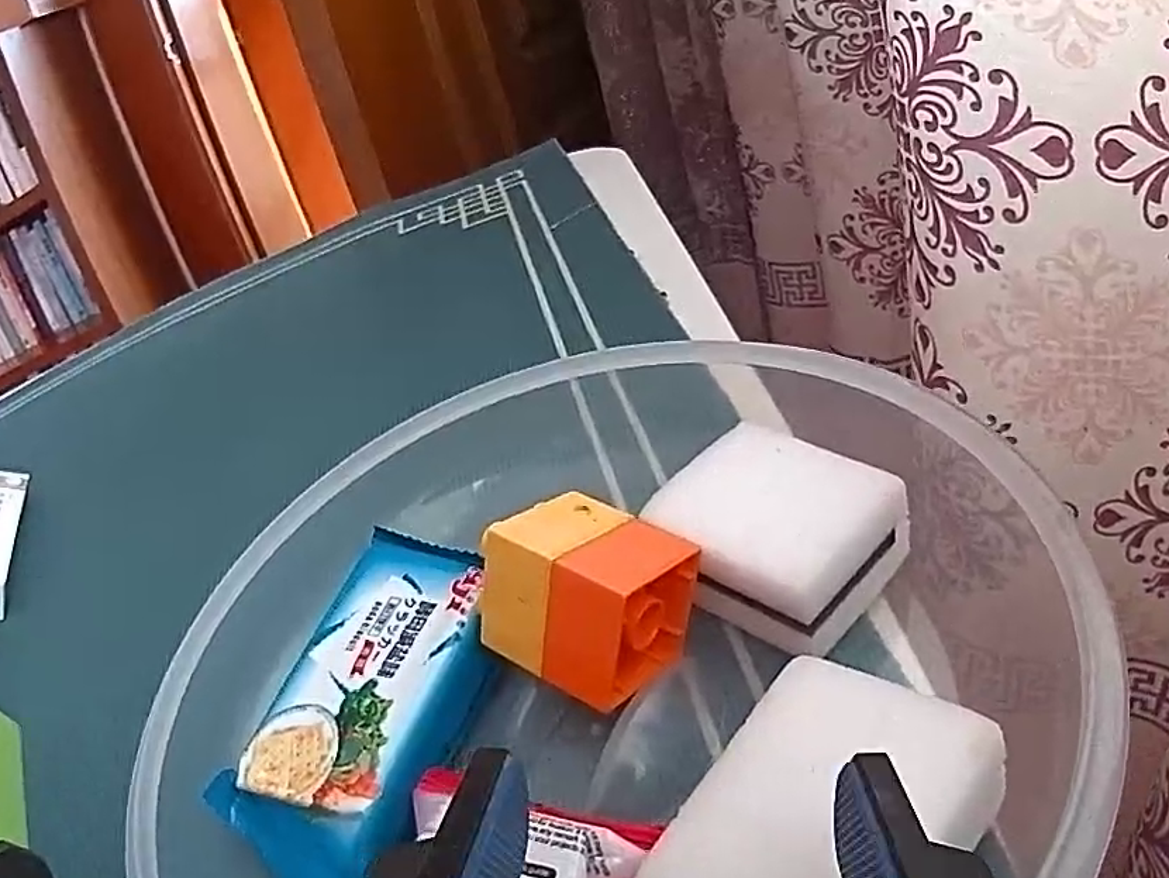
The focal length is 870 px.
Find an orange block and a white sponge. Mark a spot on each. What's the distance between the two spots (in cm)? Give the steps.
Orange block: at (621, 591), depth: about 17.5 cm
White sponge: at (802, 534), depth: about 19.3 cm
Gap in the image plane: about 4.1 cm
Depth gap = 19.3 - 17.5 = 1.8 cm
Straight-line distance = sqrt(gap in the image plane^2 + depth gap^2) = sqrt(4.1^2 + 1.8^2) = 4.5 cm
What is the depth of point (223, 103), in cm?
121.1
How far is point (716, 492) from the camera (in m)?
0.21
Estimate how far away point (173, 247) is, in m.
1.26
